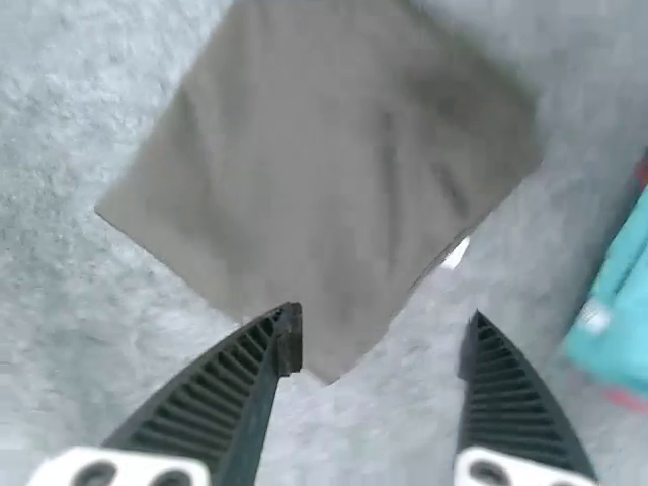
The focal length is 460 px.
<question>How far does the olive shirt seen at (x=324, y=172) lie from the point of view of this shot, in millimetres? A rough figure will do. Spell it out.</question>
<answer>Two hundred thirty-seven millimetres.</answer>
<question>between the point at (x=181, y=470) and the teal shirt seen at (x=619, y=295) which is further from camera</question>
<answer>The teal shirt seen at (x=619, y=295).</answer>
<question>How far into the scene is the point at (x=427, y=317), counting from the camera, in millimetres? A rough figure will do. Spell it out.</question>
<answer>Two hundred fifty millimetres.</answer>
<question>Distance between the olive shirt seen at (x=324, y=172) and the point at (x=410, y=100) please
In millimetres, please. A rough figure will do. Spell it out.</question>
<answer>Fifty-five millimetres.</answer>
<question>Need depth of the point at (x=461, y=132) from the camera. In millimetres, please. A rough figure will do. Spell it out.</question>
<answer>Two hundred twenty-six millimetres.</answer>
